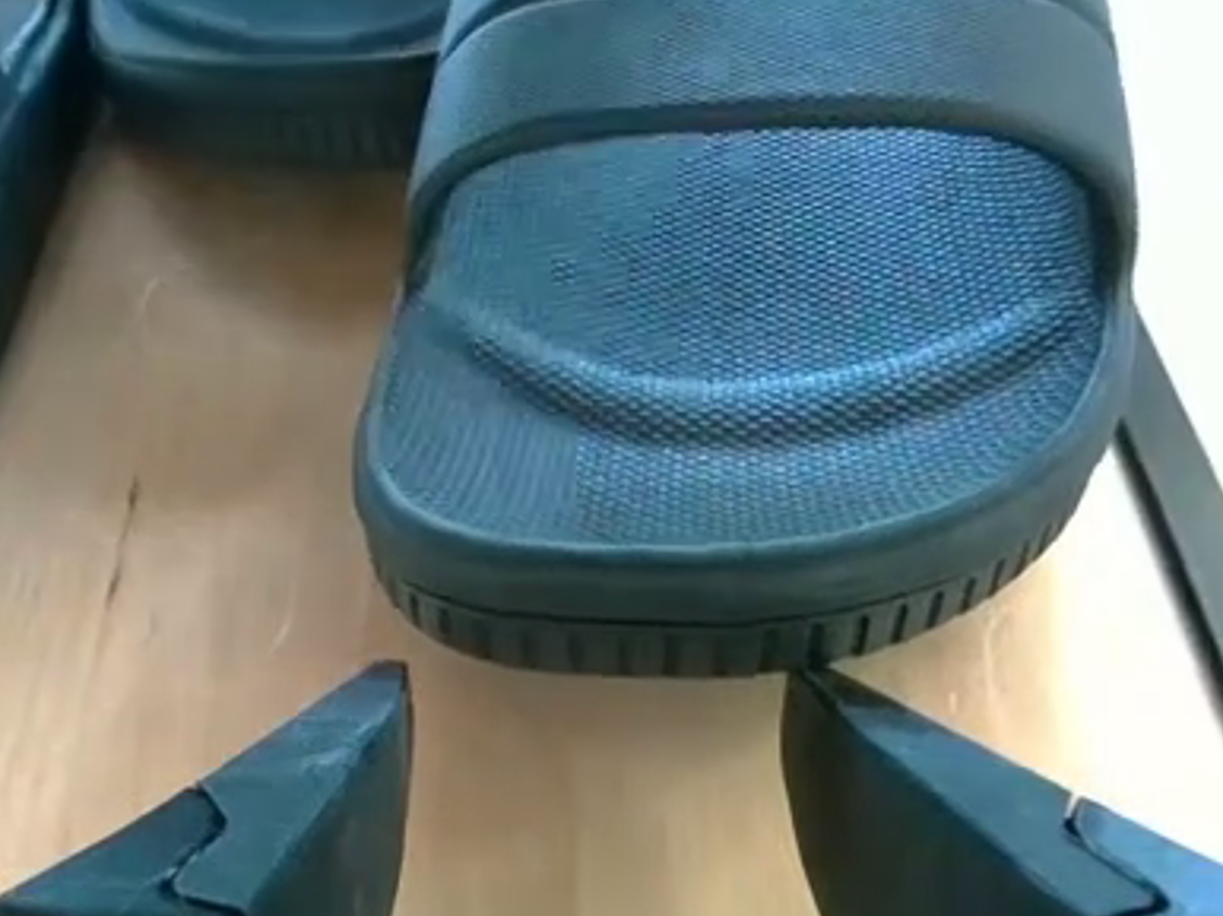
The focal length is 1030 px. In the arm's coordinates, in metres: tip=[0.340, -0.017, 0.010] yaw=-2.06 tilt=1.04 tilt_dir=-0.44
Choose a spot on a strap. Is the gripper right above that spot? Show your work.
Strap: at (933, 52)
Where the gripper would land: (607, 812)
Error right in the image ~ 0.037 m
Error up in the image ~ 0.052 m
Image right, in the arm's axes = (cos(yaw), sin(yaw)) = (cos(-2.06), sin(-2.06)) = (-0.470, -0.883)
Image up, in the arm's axes = (-sin(yaw), cos(yaw)) = (0.883, -0.470)
Move = error right * image right + error up * image up = 0.037 * (-0.470, -0.883) + 0.052 * (0.883, -0.470) = (0.029, -0.057) m
Goal = tip + move = (0.340, -0.017) + (0.029, -0.057) = (0.369, -0.074) m
Length of the move = sqrt(0.029**2 + (-0.057)**2) = 0.064 m
Lined up (within 0.02 m)? 0.064 >= 0.02, so no
